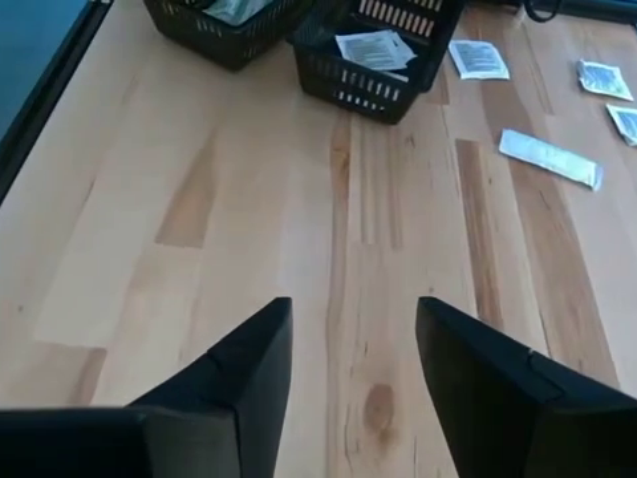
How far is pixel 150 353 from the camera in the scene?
0.242 m

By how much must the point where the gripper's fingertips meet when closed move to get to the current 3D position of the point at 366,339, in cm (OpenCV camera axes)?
(1.9, 4.3, 15.3)

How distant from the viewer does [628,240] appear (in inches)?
12.82

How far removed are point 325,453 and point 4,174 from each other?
27.5 cm

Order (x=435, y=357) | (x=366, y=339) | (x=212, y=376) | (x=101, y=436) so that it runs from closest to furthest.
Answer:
(x=101, y=436), (x=212, y=376), (x=435, y=357), (x=366, y=339)

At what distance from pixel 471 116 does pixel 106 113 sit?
301 millimetres

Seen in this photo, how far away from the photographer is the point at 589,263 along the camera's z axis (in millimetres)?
311

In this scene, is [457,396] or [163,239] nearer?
[457,396]

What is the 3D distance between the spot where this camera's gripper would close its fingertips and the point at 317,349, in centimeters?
15.4

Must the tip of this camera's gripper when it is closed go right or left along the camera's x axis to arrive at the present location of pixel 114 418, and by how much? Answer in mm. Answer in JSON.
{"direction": "left", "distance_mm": 28}

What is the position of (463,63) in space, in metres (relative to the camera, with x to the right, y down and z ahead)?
(0.140, -0.169, 0.412)

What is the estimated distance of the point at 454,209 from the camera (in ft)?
1.055

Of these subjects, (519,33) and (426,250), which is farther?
(519,33)

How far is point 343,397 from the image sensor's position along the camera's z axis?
0.796 feet

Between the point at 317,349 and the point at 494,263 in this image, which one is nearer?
the point at 317,349

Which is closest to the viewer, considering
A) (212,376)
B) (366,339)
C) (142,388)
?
(212,376)

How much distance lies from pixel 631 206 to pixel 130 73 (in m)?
0.423

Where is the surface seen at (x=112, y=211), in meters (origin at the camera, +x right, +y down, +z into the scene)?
(-0.137, -0.018, 0.286)

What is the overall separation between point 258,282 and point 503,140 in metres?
0.244

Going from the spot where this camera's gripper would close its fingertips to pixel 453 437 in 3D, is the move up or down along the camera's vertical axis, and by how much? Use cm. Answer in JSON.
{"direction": "down", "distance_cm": 2.1}

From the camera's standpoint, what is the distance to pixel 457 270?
29.5cm

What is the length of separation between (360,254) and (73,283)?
0.589ft

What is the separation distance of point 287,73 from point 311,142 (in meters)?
0.082

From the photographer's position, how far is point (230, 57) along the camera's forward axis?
35.2 centimetres

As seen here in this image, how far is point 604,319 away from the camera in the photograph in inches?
11.34

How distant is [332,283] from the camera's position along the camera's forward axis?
278 mm

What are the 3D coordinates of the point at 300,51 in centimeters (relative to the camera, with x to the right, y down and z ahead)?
(-1.4, -14.2, 32.6)
